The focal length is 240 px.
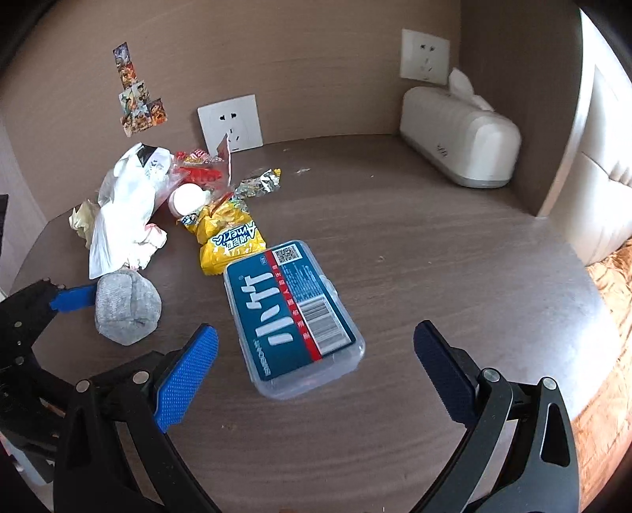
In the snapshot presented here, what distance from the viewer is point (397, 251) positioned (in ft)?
0.592

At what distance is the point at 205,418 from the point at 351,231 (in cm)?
17.3

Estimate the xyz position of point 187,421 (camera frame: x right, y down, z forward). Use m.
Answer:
(-0.074, 0.095, 0.103)

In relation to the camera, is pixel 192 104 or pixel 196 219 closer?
pixel 196 219

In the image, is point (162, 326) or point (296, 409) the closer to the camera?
point (296, 409)

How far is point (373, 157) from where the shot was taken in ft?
0.947

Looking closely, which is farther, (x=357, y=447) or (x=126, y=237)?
(x=126, y=237)

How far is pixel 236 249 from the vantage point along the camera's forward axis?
168 millimetres

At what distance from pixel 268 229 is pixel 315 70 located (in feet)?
0.801

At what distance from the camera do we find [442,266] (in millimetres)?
168

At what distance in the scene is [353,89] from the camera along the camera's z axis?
28.7 centimetres

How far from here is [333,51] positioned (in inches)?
9.41

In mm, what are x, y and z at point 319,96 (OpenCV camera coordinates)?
(6, -233, 292)

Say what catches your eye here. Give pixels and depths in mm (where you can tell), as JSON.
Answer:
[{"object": "orange bedspread", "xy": [608, 300]}, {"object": "white tissue box", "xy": [458, 138], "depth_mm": 207}, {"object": "yellow snack wrapper", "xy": [229, 237], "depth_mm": 169}, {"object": "white plastic bag", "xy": [123, 213], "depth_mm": 138}, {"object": "blue label", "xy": [292, 316], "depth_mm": 116}]

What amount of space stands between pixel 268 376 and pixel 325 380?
0.090 ft

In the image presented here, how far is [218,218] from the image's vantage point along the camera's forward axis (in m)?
0.182

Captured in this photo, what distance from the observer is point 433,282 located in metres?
0.160

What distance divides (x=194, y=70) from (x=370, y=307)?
0.363 meters
